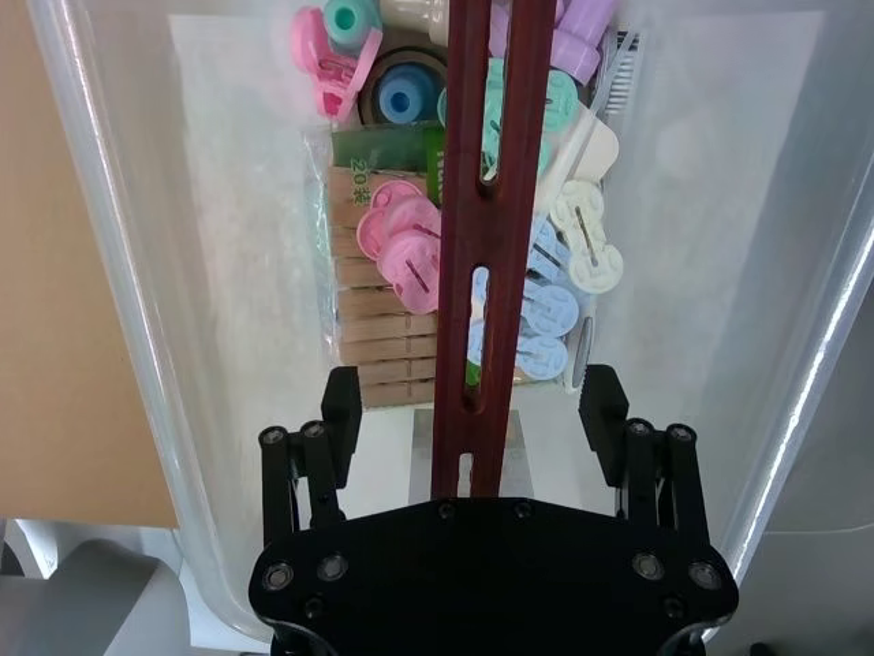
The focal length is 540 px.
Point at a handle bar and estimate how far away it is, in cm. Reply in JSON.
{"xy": [484, 204], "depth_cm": 12.3}
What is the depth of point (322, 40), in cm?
22.9
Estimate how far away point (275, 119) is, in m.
0.256
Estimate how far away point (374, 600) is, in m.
0.103
